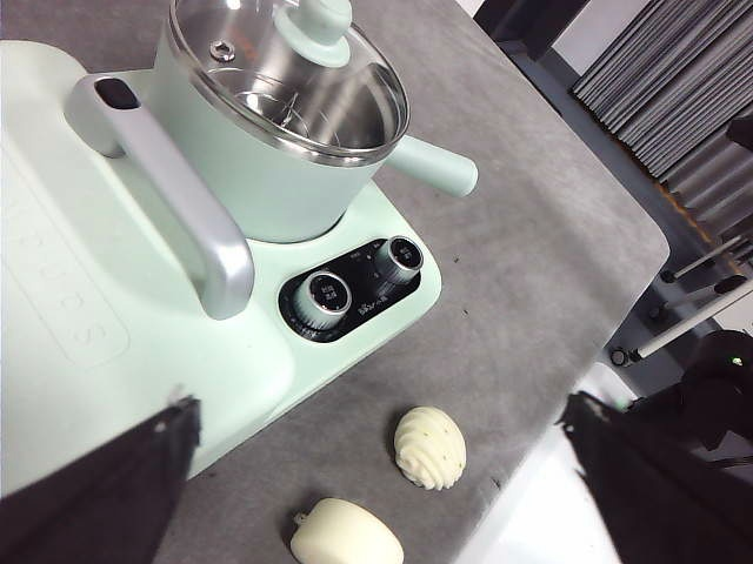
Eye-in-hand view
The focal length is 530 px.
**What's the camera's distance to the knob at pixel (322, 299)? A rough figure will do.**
~0.33 m

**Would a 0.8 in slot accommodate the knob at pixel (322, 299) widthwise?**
no

